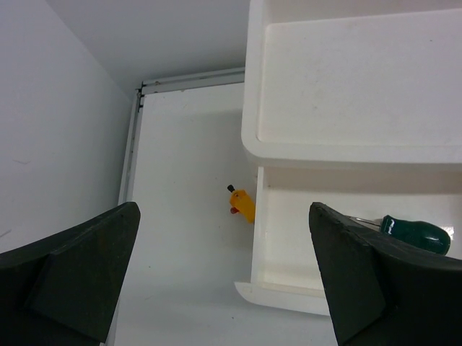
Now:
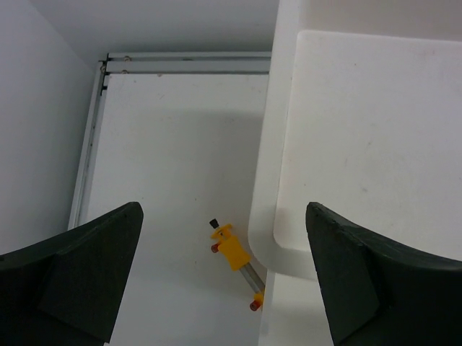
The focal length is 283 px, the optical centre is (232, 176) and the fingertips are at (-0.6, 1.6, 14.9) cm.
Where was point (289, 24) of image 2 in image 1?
[257, 23]
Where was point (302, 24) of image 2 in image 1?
[268, 20]
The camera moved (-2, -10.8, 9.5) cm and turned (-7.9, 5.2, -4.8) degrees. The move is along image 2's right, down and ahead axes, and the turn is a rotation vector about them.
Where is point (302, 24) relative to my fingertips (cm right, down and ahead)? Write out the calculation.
In image 1: (268, 20)
Lens distortion: small
Without the rotation = (268, 20) rotated by (7.9, -5.2, 4.8) degrees = (260, -31)
Shift in y = -31 − 24 = -55 px
Pixels from centre = -31 − 176 = -207 px
Depth = (focal length × move down − pixels from centre × move ahead) ÷ shift = (283 × (-10.8) − (-207) × 9.5) ÷ (-55) = (-3056.4 − (-1966.5)) ÷ (-55) = -1089.9 ÷ (-55) = 19.8 cm
Right of the camera ≈ 4.9 cm
Down from the camera ≈ -10.8 cm
Offset = (right, down, depth) − fingertips = (4.9, -10.8, 19.8) − (-0.6, 1.6, 14.9) = (5.5, -12.4, 4.9) cm
Is that point where the fingertips would close? no
